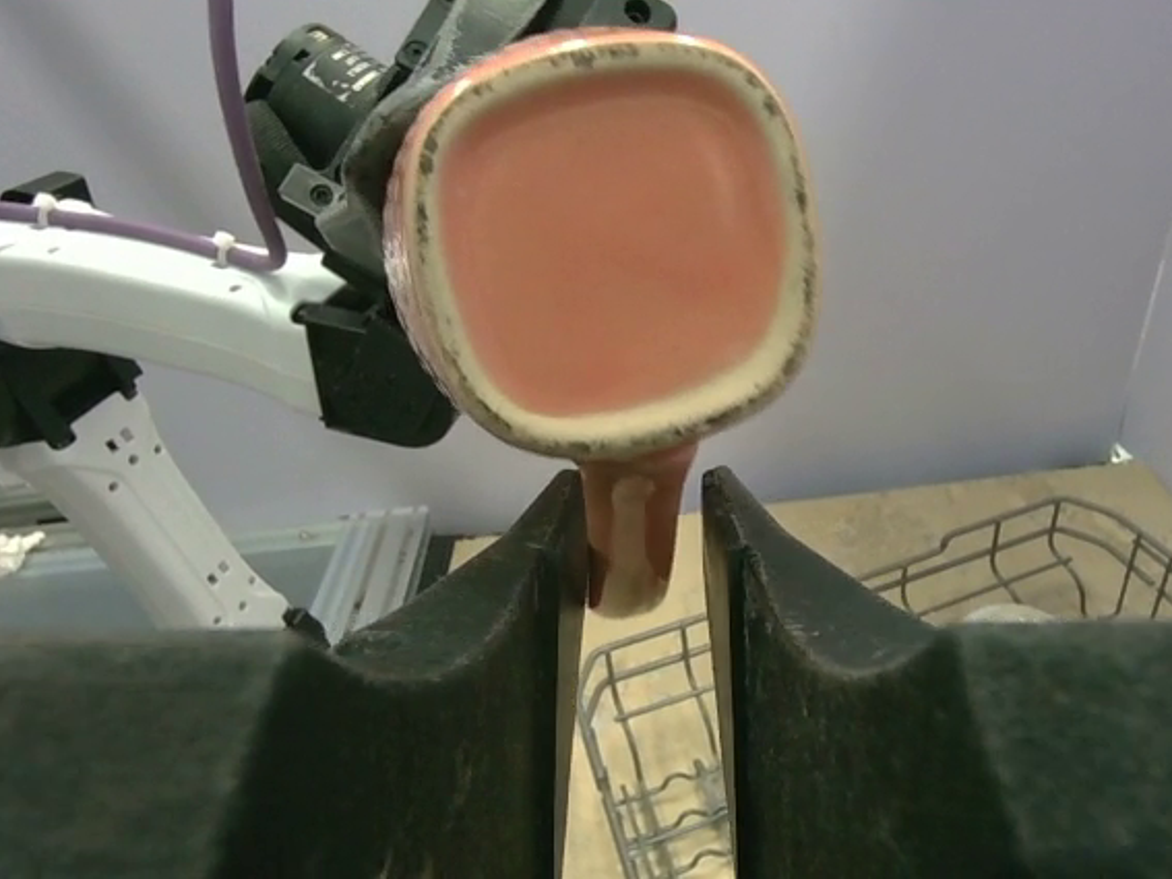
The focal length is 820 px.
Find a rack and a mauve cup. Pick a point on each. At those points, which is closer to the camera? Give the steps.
Rack: at (1065, 557), depth ≈ 71.8 cm
Mauve cup: at (602, 222), depth ≈ 8.3 cm
Comparison: 8.3 < 71.8
Closer to the camera: mauve cup
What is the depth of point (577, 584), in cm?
12.4
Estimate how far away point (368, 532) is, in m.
0.849
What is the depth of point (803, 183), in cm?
8.4
